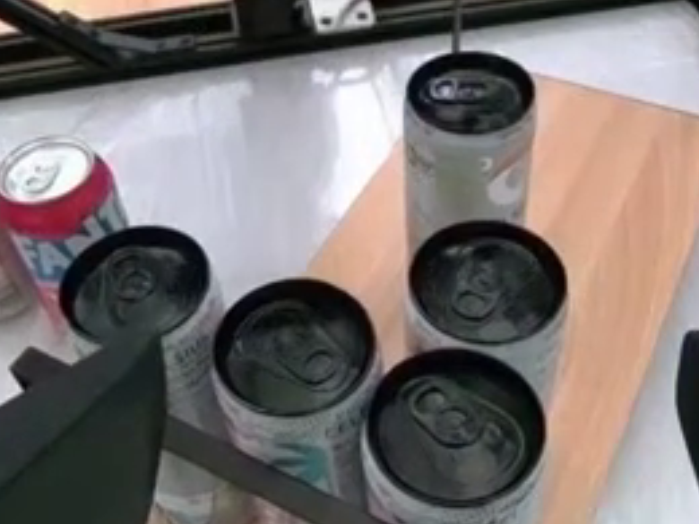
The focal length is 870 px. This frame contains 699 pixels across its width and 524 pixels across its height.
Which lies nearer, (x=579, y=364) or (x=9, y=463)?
(x=9, y=463)

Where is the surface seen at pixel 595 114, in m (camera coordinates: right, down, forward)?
(0.165, -0.099, 0.580)

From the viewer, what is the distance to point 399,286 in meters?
0.491

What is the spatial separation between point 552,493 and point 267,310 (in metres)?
0.186

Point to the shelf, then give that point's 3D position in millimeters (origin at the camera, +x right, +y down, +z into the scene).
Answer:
(619, 267), at (152, 3, 492)

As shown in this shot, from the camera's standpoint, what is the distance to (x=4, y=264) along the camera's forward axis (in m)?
0.520

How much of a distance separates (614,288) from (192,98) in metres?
0.387

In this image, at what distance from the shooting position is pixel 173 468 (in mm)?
346

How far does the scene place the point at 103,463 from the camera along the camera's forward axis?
86 mm

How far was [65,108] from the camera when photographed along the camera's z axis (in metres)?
0.712

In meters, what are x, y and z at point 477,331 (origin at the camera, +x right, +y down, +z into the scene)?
(0.042, 0.023, 0.289)

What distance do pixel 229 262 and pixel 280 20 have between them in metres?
0.249

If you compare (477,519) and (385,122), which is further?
(385,122)

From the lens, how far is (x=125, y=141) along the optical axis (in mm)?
679

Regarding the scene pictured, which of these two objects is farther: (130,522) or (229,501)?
(229,501)

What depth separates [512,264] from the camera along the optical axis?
30.7cm

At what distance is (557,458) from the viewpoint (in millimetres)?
419

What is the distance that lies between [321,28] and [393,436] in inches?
21.18
